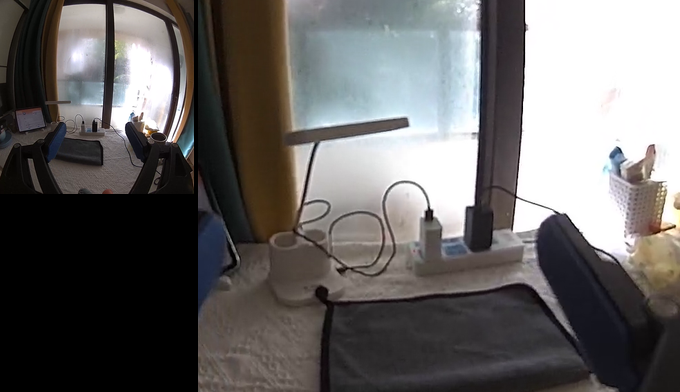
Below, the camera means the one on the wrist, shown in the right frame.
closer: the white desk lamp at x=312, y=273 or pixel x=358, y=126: pixel x=358, y=126
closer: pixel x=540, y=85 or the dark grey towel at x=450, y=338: the dark grey towel at x=450, y=338
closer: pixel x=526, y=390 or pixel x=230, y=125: pixel x=526, y=390
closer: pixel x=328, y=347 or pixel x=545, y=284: pixel x=328, y=347
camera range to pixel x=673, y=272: 57.3 centimetres
